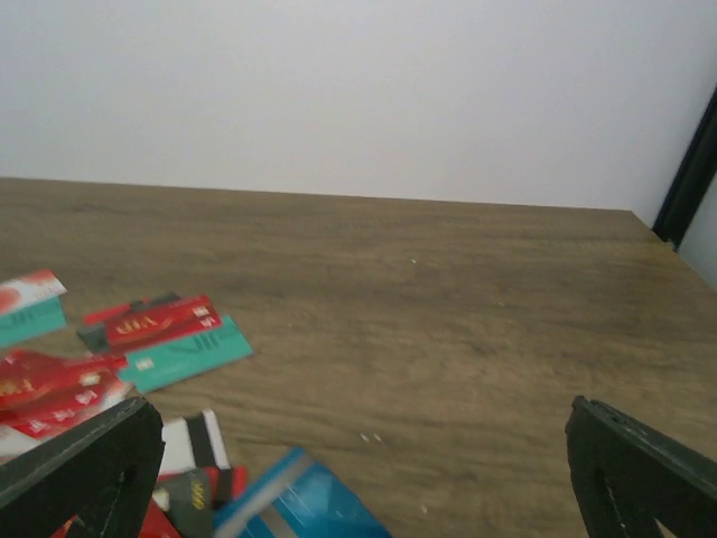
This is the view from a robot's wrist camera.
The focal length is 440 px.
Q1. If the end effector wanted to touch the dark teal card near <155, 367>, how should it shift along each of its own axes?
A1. Left 155 millimetres; down 134 millimetres; forward 191 millimetres

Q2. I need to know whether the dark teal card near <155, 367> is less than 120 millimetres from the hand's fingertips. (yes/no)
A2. No

